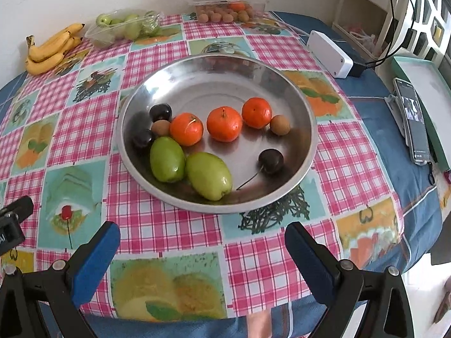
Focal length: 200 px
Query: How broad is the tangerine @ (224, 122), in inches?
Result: 1.5 in
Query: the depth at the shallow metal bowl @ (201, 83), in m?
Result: 0.272 m
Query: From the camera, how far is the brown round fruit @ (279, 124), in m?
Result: 0.211 m
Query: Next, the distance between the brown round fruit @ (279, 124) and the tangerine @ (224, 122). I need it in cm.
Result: 6.7 cm
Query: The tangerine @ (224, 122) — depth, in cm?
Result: 20.1 cm
